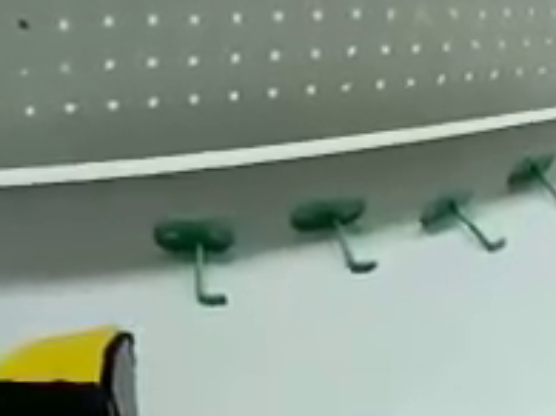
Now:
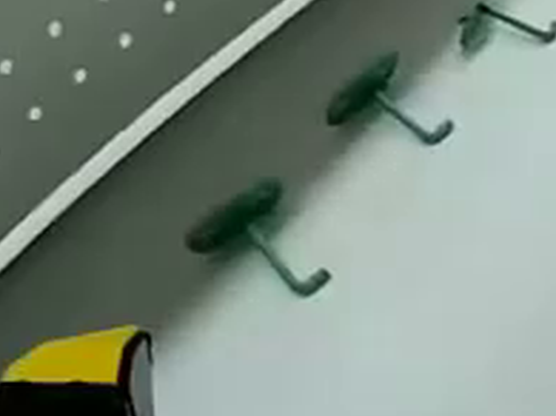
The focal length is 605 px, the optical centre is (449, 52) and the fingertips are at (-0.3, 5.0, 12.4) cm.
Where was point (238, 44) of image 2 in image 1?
[269, 151]
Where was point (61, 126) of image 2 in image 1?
[124, 125]
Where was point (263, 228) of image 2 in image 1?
[205, 256]
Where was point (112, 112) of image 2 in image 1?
[162, 141]
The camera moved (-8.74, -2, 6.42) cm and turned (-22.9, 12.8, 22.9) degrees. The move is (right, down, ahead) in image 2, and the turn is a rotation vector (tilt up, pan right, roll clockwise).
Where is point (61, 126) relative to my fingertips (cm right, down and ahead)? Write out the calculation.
Same point in image 1: (124, 125)
Lens distortion: too large to triangulate
Depth ≈ 21.7 cm
Right of the camera ≈ -16.5 cm
Down from the camera ≈ 3.2 cm
From the fingertips = (right, down, depth) - fingertips = (-16.5, 3.2, 21.7) - (-0.3, 5.0, 12.4) = (-16.2, -1.8, 9.3) cm
If I closed now, would that point be between the fingertips? no
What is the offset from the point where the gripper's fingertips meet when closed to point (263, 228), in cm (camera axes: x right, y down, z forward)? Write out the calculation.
Same point in image 1: (205, 256)
Lens distortion: large, but it mostly cancels out here
With the camera's turn undone = (205, 256) rotated by (22.9, -12.8, -22.9) degrees = (119, 127)
Disparity in x = 119 - 263 = -144 px
Pixels from centre = 119 - 449 = -330 px
Depth = (focal length × move right - pixels from centre × move ahead) / disparity = (605 × (-8.74) - (-330) × 6.42) / (-144) = (-5287.7 - (-2118.6)) / (-144) = -3169.1 / (-144) = 22.0 cm
Right of the camera ≈ -7.3 cm
Down from the camera ≈ 6.9 cm
From the fingertips = (right, down, depth) - fingertips = (-7.3, 6.9, 22.0) - (-0.3, 5.0, 12.4) = (-7.0, 1.9, 9.6) cm
If I closed now, would that point be between the fingertips? no
